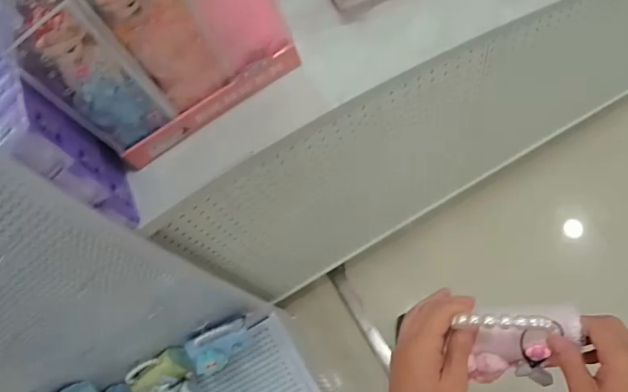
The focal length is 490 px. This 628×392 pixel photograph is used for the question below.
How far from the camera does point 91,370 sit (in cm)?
94.4

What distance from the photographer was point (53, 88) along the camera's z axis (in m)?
0.496

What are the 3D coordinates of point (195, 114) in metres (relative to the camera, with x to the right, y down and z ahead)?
(-0.168, -0.112, 0.662)

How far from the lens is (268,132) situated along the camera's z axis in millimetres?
684

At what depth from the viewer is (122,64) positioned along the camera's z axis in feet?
1.783

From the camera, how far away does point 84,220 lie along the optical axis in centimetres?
55.3

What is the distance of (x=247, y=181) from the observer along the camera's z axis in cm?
77.2

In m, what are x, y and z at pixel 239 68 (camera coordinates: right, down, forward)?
(-0.104, -0.169, 0.639)

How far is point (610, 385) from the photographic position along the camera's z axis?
327 mm

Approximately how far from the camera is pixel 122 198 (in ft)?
2.079

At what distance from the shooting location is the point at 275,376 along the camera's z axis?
1.222 metres

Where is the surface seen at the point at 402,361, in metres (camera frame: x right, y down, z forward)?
(0.070, 0.136, 0.382)
